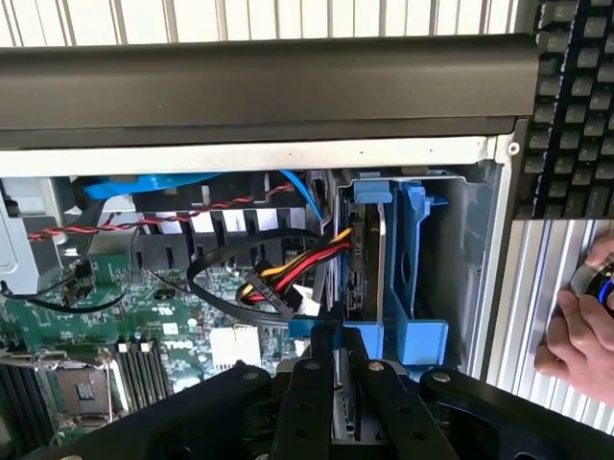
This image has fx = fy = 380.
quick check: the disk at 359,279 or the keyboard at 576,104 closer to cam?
The disk

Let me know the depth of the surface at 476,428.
Approximately 3.6 inches

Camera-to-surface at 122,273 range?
Approximately 13.2 inches

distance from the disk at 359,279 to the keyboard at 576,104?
Approximately 8.9 inches

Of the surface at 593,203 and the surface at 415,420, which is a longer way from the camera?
The surface at 593,203

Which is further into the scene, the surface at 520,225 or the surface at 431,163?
The surface at 520,225

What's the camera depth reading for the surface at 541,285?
Approximately 14.6 inches

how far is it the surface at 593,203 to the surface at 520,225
Approximately 2.3 inches

